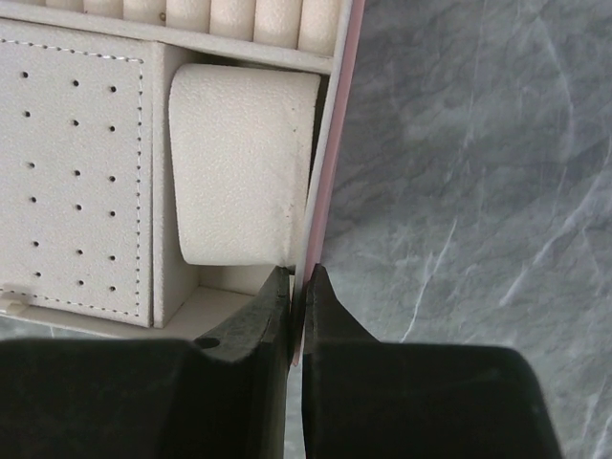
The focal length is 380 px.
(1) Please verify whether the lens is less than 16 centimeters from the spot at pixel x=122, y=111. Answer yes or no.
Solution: Yes
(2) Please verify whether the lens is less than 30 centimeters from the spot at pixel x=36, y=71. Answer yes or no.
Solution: Yes
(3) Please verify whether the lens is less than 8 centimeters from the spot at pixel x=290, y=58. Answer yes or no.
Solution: No
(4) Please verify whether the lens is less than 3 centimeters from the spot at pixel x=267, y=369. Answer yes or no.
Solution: No
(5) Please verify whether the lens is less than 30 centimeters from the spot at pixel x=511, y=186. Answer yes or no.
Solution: Yes
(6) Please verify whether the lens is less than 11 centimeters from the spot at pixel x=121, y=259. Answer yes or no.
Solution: No
